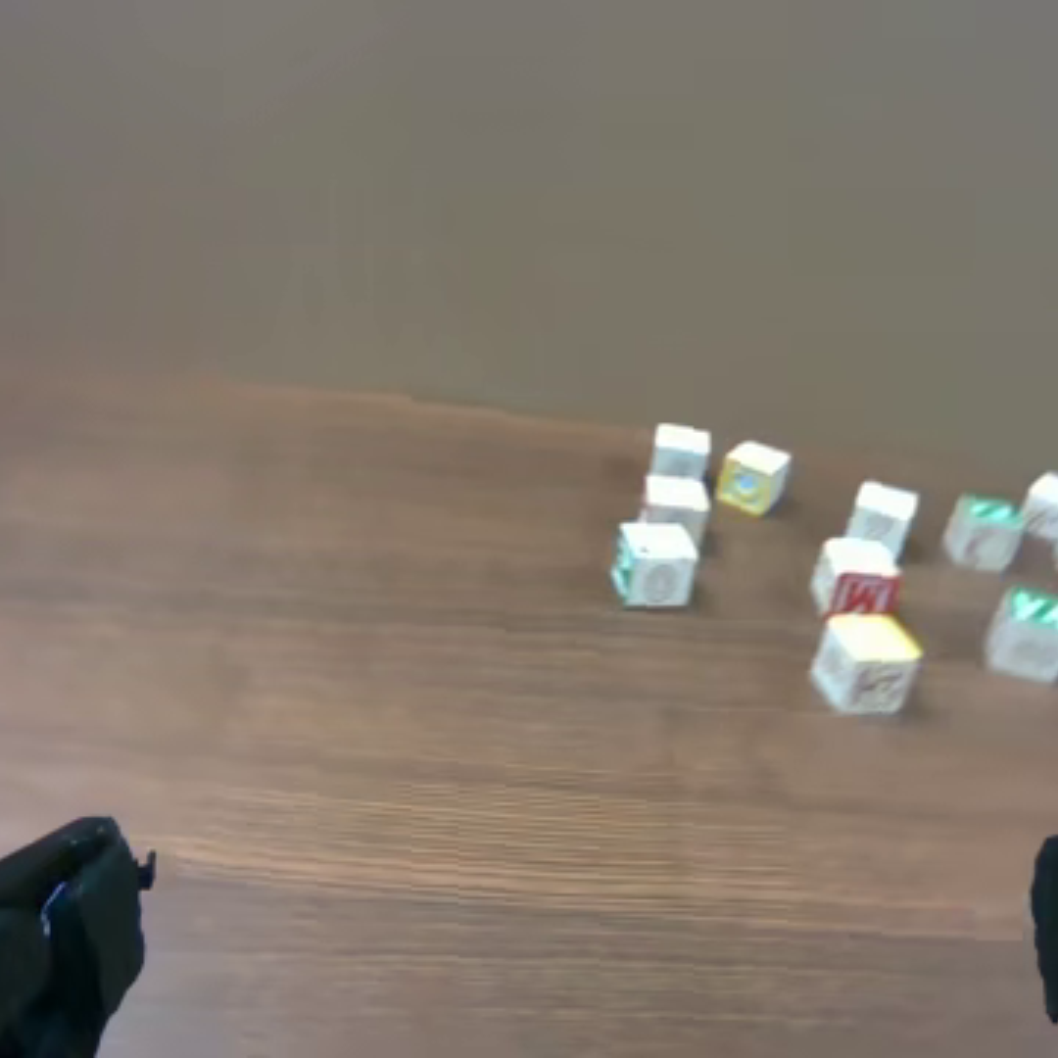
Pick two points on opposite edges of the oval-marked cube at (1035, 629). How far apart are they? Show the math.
Real size ≈ 4.0 cm
Opposite edges: (1023, 678), (1044, 596)
Apparent size = √((1044 - 1023)² + (678 - 596)²) = 85 px
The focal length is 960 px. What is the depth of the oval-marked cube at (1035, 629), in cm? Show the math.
Depth = focal length × real size / apparent size = 960 × 4.0 / 85 = 45.2 cm
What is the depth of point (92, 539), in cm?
41.9
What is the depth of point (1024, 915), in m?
0.323
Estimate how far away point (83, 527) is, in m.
0.427
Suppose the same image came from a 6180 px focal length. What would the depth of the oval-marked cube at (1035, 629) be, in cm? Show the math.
Depth = focal length × real size / apparent size = 6180 × 4.0 / 85 = 290.8 cm
